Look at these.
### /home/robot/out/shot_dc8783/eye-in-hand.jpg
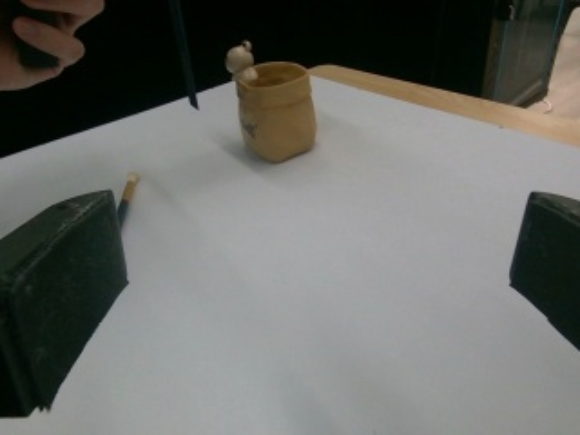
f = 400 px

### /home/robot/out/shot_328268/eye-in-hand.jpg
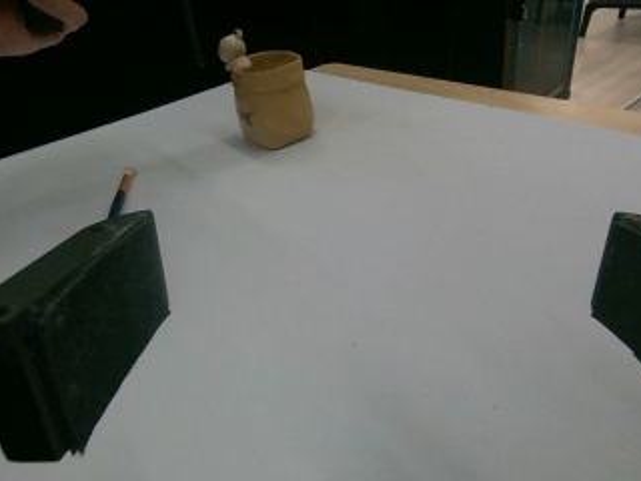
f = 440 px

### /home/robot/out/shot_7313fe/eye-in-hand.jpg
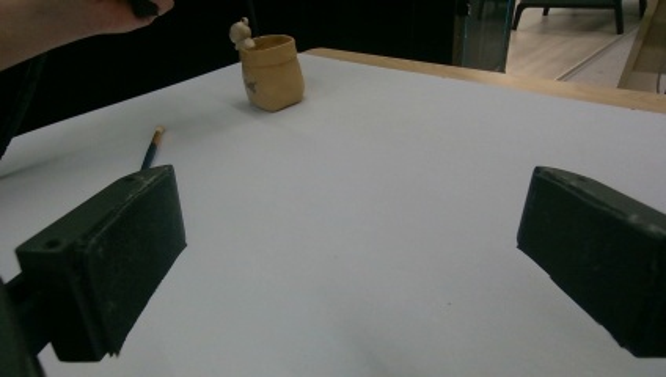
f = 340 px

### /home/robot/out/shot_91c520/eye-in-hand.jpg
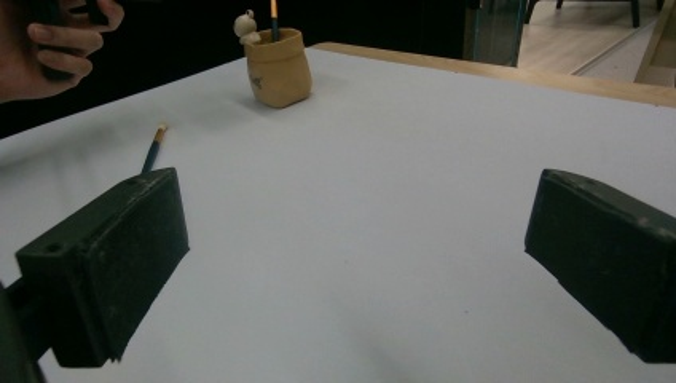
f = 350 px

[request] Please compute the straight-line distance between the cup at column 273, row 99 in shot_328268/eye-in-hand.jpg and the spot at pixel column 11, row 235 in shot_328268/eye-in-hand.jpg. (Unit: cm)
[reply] 25.3 cm
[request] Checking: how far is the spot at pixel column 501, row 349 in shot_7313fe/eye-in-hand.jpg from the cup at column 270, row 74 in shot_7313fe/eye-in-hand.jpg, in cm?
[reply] 36.0 cm
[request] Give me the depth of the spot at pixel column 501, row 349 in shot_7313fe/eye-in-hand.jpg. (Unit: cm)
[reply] 15.7 cm
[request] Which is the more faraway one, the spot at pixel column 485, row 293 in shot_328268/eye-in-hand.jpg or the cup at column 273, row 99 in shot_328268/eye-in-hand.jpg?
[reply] The cup at column 273, row 99 in shot_328268/eye-in-hand.jpg
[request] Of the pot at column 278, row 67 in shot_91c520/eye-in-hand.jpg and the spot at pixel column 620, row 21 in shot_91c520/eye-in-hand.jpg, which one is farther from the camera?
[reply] The spot at pixel column 620, row 21 in shot_91c520/eye-in-hand.jpg
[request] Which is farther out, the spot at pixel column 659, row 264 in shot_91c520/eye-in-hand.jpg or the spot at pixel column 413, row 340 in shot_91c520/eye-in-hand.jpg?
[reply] The spot at pixel column 413, row 340 in shot_91c520/eye-in-hand.jpg
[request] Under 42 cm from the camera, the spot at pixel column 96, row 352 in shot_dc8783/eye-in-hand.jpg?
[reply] Yes
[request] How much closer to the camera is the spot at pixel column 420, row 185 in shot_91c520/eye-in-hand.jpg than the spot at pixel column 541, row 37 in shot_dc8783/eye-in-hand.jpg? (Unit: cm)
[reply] 134.0 cm
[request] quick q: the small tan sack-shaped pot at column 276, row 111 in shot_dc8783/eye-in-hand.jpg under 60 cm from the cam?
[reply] Yes
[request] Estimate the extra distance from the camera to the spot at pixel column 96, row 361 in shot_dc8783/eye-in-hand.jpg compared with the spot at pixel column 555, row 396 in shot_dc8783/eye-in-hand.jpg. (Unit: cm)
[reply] 5.3 cm
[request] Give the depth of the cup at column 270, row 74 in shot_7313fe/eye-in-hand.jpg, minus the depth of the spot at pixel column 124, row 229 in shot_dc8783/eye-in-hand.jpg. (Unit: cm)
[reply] 6.9 cm
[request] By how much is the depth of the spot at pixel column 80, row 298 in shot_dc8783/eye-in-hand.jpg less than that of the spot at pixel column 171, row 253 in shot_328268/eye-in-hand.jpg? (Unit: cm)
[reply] 24.8 cm
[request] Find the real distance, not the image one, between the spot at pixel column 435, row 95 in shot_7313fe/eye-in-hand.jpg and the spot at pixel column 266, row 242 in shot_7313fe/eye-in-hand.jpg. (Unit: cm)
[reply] 28.4 cm
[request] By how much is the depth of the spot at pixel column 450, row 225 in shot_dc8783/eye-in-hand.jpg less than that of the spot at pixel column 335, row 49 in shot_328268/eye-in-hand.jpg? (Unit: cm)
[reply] 106.8 cm
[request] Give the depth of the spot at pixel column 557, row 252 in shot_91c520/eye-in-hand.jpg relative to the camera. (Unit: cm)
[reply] 8.3 cm
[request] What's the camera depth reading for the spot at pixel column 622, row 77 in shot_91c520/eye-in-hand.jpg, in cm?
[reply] 193.2 cm
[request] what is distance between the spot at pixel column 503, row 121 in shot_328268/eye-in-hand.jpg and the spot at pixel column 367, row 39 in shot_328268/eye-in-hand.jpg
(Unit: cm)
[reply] 117.8 cm
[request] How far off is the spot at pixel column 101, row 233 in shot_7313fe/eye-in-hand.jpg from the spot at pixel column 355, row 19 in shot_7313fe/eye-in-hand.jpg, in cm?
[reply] 159.2 cm
